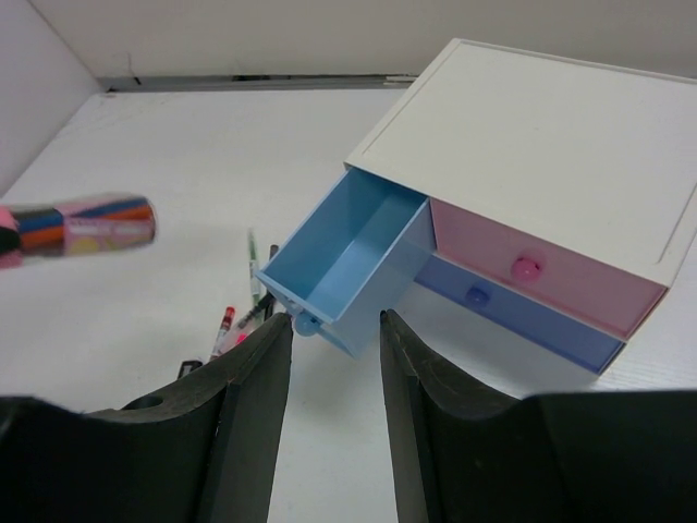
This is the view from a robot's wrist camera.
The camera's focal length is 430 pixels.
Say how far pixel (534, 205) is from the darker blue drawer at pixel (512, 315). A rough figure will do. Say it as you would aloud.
Thirteen centimetres
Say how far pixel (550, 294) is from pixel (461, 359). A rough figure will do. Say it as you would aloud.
Twelve centimetres
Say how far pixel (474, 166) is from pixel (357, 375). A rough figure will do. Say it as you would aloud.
Twenty-two centimetres
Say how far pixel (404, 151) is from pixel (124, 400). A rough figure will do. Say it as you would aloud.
Thirty-eight centimetres
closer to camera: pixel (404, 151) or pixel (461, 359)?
Pixel (404, 151)
